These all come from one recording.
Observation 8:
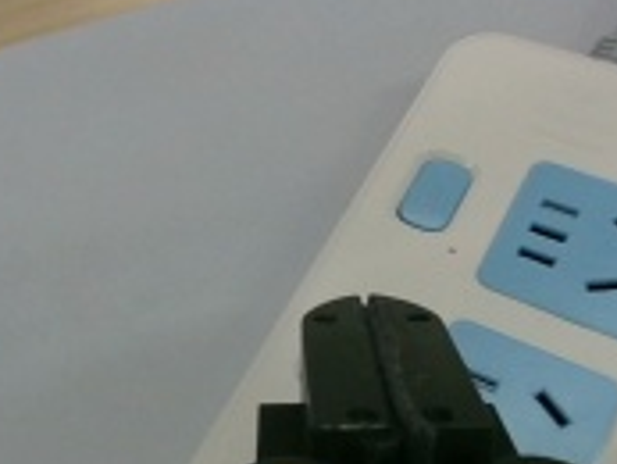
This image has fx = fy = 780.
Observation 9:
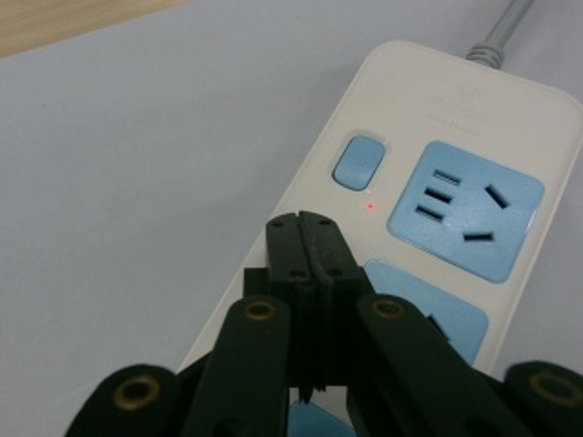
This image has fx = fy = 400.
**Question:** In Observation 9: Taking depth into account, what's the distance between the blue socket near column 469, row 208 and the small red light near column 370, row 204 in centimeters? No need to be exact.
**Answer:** 3

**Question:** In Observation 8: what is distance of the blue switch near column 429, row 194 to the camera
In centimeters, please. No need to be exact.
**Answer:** 17

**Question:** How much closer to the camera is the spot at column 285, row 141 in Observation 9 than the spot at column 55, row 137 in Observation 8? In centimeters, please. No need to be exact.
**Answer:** 7

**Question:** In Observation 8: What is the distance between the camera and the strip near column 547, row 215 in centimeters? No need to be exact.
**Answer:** 16

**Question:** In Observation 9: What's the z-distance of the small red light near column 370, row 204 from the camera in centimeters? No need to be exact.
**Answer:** 12

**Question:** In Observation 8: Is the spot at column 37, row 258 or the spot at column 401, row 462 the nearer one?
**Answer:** spot at column 401, row 462

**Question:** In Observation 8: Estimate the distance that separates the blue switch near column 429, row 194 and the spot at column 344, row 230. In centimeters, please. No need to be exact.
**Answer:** 2

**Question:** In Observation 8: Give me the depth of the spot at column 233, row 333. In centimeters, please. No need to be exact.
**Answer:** 19

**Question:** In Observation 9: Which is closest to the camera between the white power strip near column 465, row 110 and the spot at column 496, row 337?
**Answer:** spot at column 496, row 337

